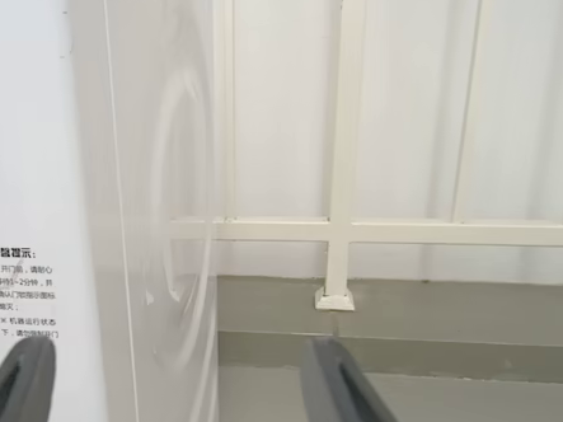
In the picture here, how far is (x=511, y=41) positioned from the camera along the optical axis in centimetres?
114.8

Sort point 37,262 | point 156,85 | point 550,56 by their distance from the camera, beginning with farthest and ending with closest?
point 550,56 > point 156,85 > point 37,262

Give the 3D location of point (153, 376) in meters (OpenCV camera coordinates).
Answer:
(-0.082, 0.106, 0.386)

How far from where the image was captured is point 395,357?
1.155 m

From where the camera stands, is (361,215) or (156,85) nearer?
(156,85)

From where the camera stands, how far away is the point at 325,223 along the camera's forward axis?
1167 millimetres

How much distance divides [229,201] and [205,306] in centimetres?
57.9

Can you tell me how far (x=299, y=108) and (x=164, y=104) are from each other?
2.566 ft

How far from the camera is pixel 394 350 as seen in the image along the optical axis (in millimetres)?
1150

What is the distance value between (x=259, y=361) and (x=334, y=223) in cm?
28.5

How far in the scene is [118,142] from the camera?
0.306 meters

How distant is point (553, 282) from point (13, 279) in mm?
1260

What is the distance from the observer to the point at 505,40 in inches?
45.14

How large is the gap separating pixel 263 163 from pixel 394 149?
0.237 m

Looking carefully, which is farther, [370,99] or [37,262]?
[370,99]

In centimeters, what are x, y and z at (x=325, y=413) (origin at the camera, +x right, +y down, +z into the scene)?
(0.6, 2.8, 8.8)

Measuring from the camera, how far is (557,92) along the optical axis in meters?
1.171

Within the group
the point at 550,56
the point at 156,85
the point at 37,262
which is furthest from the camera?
the point at 550,56

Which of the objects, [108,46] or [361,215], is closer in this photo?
[108,46]

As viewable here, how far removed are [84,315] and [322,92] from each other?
939 millimetres

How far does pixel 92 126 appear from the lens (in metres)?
0.270

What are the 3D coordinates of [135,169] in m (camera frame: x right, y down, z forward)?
(-0.082, -0.023, 0.341)

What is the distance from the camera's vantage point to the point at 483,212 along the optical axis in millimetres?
1236
